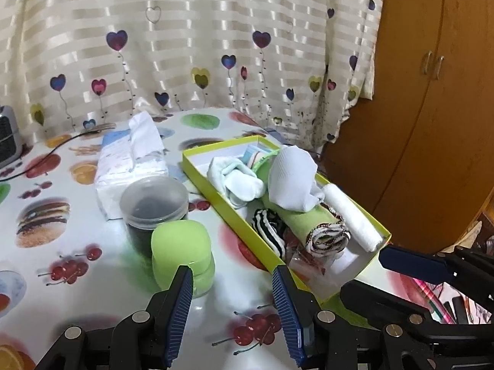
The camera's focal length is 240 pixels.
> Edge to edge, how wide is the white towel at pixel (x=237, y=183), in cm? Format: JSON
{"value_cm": 4.4}
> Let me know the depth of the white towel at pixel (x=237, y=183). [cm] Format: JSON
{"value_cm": 27.1}
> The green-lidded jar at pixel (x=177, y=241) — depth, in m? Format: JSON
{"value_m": 0.181}
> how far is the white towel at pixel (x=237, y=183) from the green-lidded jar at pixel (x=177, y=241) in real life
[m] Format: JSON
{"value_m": 0.117}
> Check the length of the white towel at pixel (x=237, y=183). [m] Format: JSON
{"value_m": 0.064}
